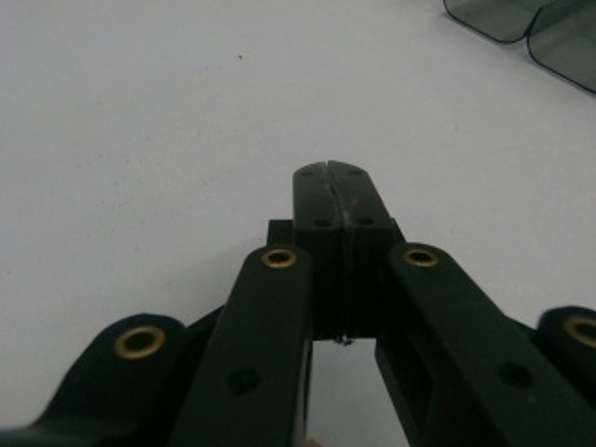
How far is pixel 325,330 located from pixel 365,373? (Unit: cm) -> ~3.6 centimeters
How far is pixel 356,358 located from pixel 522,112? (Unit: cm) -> ~15.8 centimeters
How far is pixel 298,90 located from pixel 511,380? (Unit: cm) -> ~16.6 centimeters
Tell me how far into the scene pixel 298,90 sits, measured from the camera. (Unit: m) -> ~0.193 meters
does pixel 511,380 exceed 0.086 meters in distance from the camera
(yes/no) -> No
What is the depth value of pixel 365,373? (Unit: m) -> ~0.115 meters
